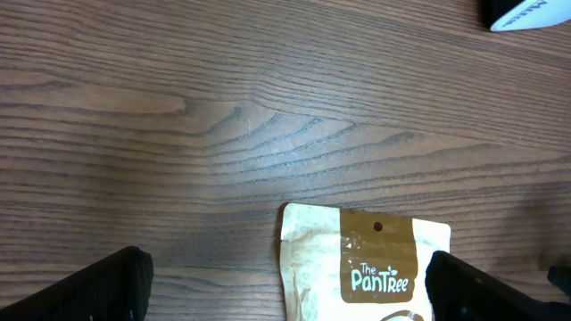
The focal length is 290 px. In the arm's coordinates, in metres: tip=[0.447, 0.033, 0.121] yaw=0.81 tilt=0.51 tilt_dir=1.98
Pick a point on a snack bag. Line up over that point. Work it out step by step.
Snack bag: at (355, 254)
Going straight down, the gripper lands at: (249, 206)
Gap right in the picture ≈ 0.076 m
Gap up in the picture ≈ -0.034 m
Picture right, in the arm's axes = (cos(yaw), sin(yaw)) = (cos(0.81), sin(0.81)) = (0.689, 0.724)
Picture up, in the arm's axes = (-sin(yaw), cos(yaw)) = (-0.724, 0.689)
Move = gap right * picture right + gap up * picture up = 0.076 * (0.689, 0.724) + (-0.034) * (-0.724, 0.689) = (0.077, 0.032) m
Goal = tip + move = (0.447, 0.033) + (0.077, 0.032) = (0.524, 0.065) m
Distance to move = sqrt(0.077^2 + 0.032^2) = 0.083 m
Lined up already (within 0.02 m)? 0.083 >= 0.02, so no
